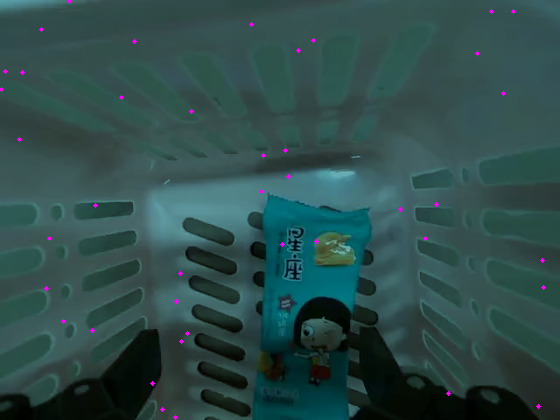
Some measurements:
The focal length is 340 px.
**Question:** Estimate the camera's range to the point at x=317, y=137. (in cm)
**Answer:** The point at x=317, y=137 sits about 16.2 centimetres away.

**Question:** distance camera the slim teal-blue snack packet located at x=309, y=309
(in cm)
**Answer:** Estimated at 16.9 centimetres.

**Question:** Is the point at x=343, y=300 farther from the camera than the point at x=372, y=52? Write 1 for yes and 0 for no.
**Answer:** 1

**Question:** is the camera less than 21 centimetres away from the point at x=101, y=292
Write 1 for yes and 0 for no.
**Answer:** 1

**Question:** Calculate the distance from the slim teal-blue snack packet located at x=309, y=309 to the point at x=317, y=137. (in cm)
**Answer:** Looks like 8.5 centimetres.

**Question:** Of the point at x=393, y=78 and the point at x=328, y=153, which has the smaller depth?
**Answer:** Pretty sure it's the point at x=393, y=78.

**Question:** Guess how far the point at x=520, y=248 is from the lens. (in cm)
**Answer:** Approximately 9.8 centimetres.

